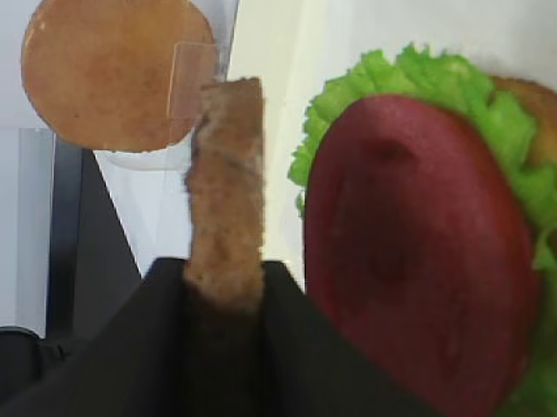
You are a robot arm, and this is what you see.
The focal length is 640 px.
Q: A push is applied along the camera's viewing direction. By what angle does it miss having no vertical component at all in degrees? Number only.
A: 26
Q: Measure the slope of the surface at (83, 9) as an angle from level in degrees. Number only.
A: 82
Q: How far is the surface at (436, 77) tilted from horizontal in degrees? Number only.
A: 17
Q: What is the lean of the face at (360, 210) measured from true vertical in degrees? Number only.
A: 89
